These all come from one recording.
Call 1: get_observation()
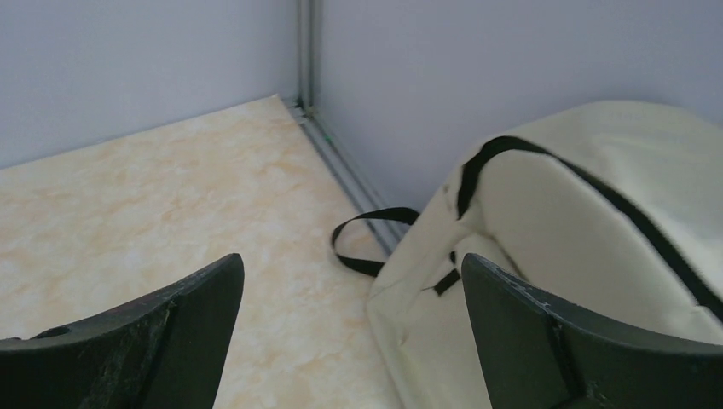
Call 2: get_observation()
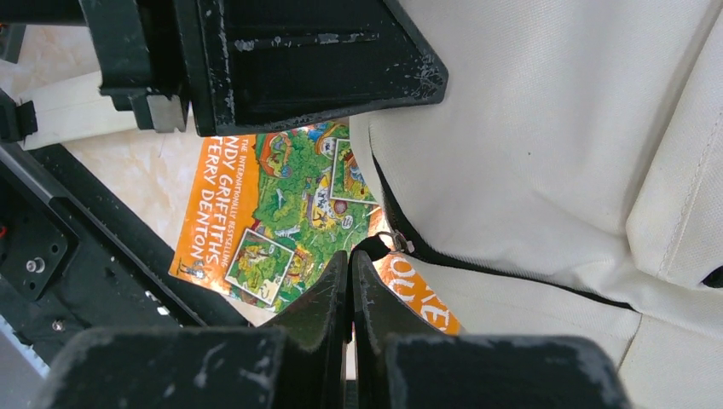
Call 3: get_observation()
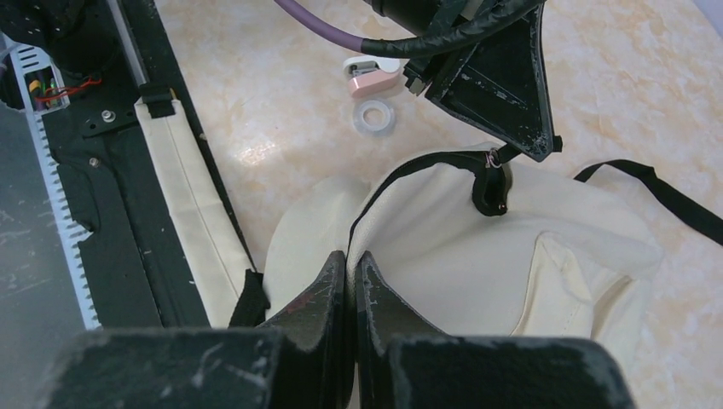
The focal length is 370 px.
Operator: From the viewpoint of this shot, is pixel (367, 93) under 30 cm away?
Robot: Nope.
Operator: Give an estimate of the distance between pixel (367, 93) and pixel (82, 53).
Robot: 30.5 cm.
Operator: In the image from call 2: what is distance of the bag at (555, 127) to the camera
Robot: 18.6 cm.
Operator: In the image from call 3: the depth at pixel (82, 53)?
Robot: 38.1 cm.
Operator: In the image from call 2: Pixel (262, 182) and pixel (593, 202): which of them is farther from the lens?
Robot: Pixel (262, 182).
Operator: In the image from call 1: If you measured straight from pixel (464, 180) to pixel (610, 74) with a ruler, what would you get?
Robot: 12.1 cm.
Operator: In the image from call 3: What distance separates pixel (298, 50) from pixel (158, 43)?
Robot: 17.1 cm.
